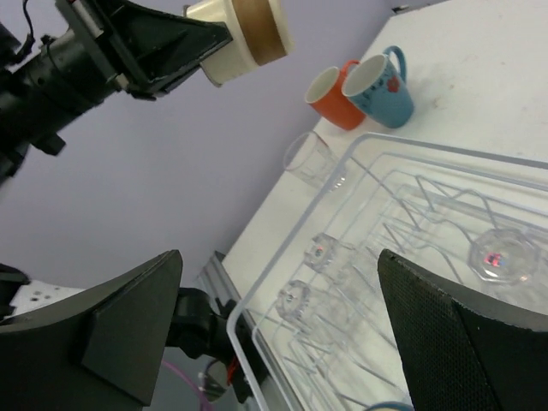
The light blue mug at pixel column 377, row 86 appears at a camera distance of 19.3 in.
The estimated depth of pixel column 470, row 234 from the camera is 14.6 in.
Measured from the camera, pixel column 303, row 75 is 30.1 in away.
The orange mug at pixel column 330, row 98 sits 23.6 in from the camera.
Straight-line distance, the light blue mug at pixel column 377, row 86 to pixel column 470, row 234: 9.9 in.
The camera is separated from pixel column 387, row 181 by 20.2 in.
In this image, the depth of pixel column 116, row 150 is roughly 26.2 in.
